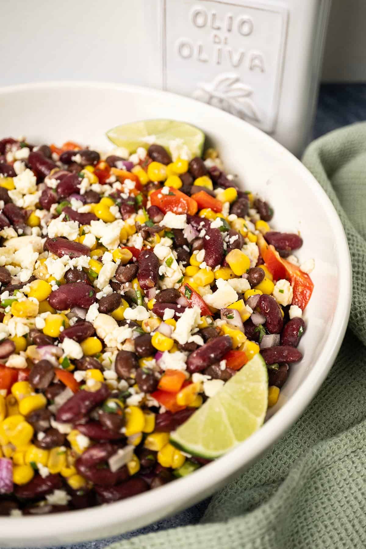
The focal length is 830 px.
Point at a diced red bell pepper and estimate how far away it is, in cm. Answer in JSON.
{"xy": [174, 202], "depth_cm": 32.4}
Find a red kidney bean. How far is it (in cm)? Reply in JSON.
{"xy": [81, 404], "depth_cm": 25.4}
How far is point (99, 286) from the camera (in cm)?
29.6
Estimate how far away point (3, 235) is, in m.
0.314
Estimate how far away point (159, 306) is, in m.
0.286
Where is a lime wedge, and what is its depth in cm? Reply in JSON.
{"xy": [227, 414], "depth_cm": 25.9}
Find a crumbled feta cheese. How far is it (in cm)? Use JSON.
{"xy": [221, 295], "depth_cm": 29.3}
